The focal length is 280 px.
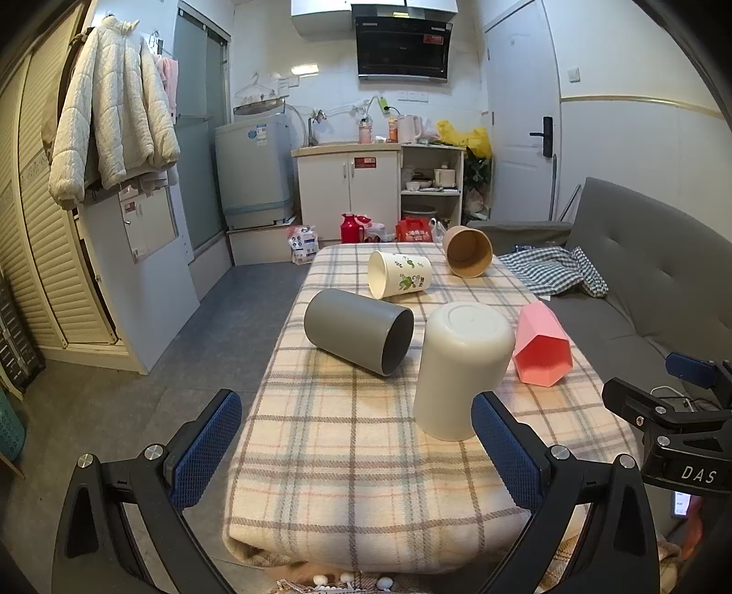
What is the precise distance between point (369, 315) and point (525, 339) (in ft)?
0.540

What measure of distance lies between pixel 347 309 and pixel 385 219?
1.812 meters

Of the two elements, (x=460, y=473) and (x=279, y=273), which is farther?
(x=279, y=273)

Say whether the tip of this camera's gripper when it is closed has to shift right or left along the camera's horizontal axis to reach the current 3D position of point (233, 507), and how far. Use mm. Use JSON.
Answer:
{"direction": "left", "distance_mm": 93}

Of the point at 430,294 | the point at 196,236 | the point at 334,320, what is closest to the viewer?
the point at 334,320

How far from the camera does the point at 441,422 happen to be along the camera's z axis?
20.5 centimetres

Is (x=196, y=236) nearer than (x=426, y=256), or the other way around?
(x=426, y=256)

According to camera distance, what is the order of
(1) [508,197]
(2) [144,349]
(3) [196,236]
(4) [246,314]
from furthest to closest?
1. (1) [508,197]
2. (3) [196,236]
3. (4) [246,314]
4. (2) [144,349]

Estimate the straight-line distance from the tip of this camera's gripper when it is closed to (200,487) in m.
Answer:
0.084

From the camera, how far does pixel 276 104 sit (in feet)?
5.682

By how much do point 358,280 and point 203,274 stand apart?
150.3 cm

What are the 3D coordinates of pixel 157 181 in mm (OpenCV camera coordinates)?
(-909, -599, 952)

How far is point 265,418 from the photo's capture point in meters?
0.240

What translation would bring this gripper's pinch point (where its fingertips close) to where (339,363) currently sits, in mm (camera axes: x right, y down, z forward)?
(-18, 21, 174)

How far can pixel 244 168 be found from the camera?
164.4 cm

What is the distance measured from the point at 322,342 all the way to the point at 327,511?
0.172 metres

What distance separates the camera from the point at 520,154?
144.0 centimetres

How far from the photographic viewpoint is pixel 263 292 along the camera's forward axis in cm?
161.5

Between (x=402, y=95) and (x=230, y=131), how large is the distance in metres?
1.375

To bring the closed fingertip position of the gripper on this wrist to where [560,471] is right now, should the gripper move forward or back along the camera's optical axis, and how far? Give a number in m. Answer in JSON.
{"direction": "back", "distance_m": 0.078}

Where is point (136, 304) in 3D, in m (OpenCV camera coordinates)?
(-0.949, -0.033, 0.949)

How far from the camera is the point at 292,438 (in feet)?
0.731

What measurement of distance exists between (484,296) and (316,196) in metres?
1.723

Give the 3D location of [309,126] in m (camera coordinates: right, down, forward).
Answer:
(-0.363, -1.476, 1.863)

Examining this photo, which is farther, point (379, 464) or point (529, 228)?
point (529, 228)

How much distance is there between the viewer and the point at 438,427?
0.209 m

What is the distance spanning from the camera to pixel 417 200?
6.683ft
